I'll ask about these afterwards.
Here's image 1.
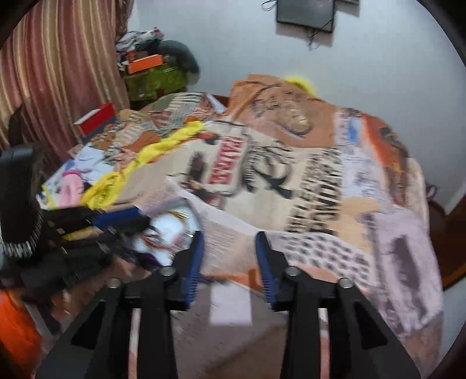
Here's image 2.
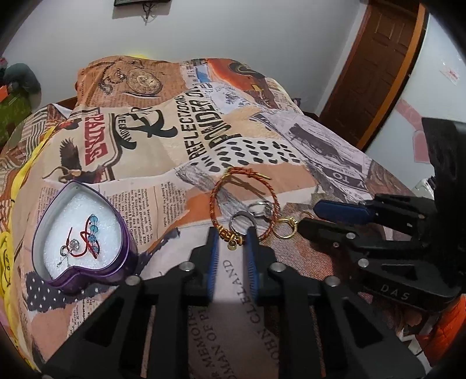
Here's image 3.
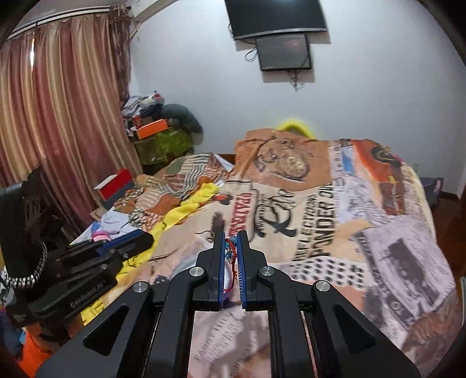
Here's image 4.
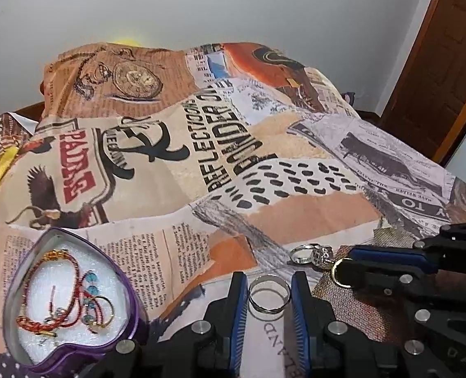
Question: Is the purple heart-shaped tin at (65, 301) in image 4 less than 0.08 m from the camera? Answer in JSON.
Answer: {"value": false}

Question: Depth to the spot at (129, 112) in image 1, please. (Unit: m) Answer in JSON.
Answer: {"value_m": 0.813}

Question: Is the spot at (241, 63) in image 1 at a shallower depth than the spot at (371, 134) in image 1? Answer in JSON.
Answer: {"value": false}

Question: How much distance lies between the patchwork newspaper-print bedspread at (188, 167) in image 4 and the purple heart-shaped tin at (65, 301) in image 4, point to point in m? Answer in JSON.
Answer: {"value_m": 0.176}

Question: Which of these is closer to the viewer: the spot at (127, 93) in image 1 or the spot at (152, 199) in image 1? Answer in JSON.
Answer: {"value": "spot at (152, 199) in image 1"}

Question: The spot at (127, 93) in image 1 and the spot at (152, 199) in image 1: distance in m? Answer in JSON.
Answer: {"value_m": 1.674}

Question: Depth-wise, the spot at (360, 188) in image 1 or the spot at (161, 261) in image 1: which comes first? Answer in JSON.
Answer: {"value": "spot at (161, 261) in image 1"}

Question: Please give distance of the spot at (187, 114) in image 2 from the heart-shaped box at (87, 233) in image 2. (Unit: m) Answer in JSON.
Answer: {"value_m": 0.244}

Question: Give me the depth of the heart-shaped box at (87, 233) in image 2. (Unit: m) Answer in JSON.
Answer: {"value_m": 0.106}

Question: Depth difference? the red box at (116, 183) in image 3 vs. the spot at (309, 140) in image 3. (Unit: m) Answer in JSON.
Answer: {"value_m": 0.313}

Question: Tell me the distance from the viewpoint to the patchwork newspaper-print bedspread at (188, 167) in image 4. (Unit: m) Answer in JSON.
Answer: {"value_m": 0.259}

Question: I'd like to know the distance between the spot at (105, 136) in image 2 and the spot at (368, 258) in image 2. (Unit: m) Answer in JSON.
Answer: {"value_m": 0.318}

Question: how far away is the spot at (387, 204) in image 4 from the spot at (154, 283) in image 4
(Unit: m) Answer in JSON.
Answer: {"value_m": 0.211}

